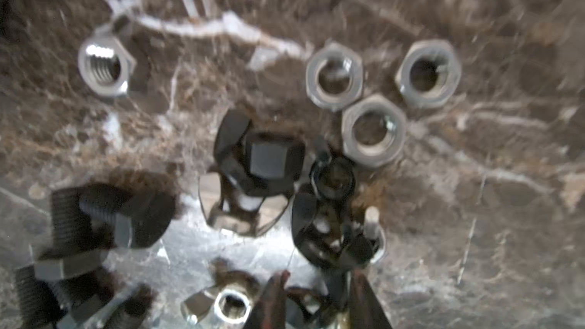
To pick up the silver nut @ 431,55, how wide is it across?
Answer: Close to 21mm.
